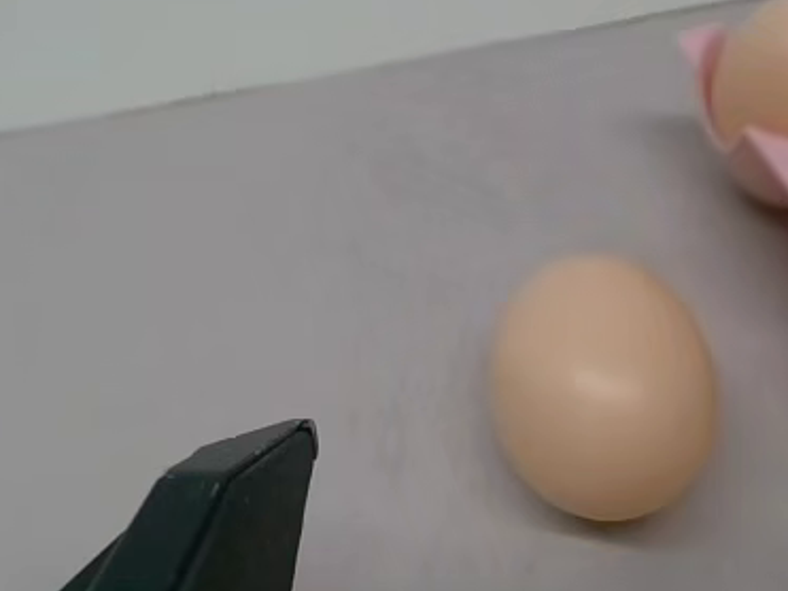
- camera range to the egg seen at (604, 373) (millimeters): 133
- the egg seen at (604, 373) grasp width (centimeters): 3.8
